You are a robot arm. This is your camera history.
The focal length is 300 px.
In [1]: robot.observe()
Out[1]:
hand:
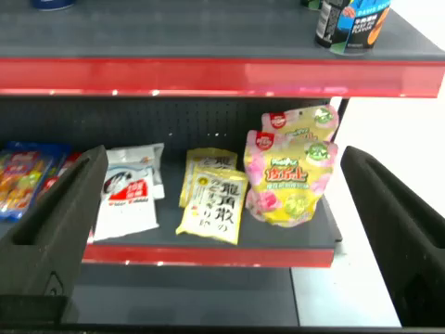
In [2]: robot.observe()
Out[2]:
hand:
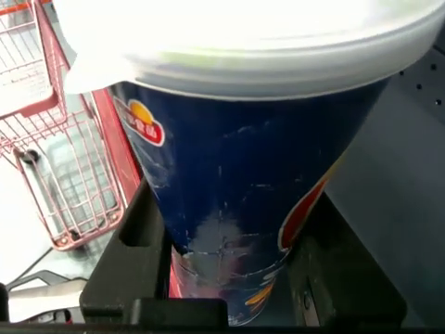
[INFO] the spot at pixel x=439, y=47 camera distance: 288 millimeters
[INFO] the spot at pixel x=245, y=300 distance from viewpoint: 111 millimeters
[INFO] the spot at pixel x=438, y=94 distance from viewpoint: 303 millimeters
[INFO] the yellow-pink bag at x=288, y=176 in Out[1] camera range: 612 millimeters
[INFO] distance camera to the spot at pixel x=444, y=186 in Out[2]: 270 millimeters
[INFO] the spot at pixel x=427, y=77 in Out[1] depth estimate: 353 millimeters
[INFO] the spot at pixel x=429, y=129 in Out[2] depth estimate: 303 millimeters
